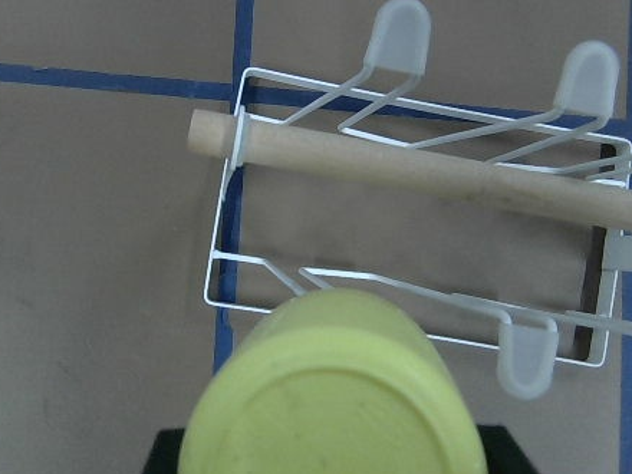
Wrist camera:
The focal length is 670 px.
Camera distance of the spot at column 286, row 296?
37.1 cm
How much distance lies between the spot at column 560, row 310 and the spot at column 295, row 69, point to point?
20.5 cm
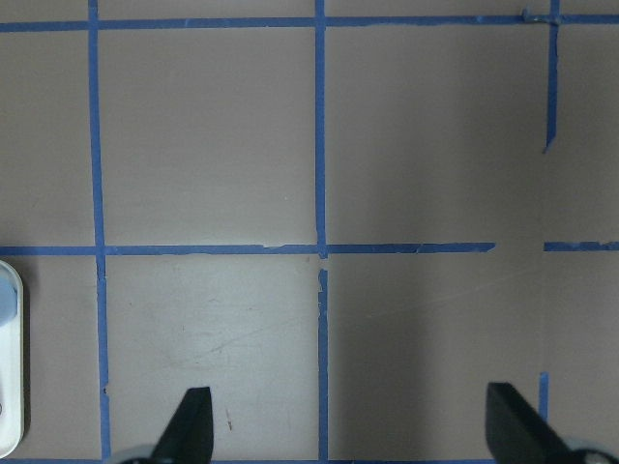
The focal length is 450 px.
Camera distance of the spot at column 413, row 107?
47.2 cm
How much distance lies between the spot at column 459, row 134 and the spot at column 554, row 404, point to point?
31.1 cm
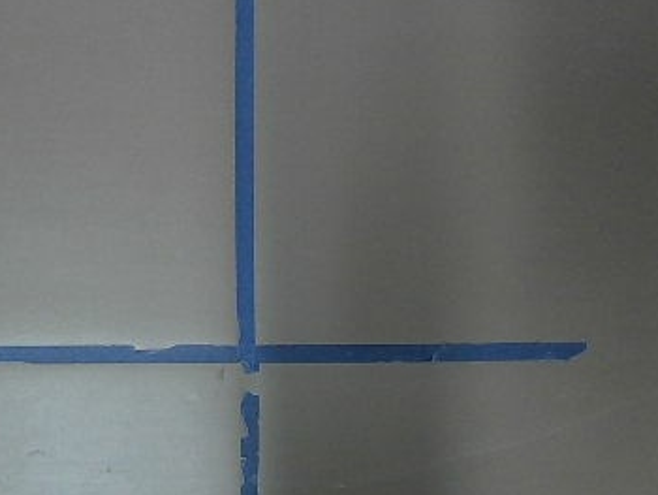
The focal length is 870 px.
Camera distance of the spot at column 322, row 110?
48.4 cm
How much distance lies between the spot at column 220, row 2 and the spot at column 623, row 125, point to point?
22.7 cm
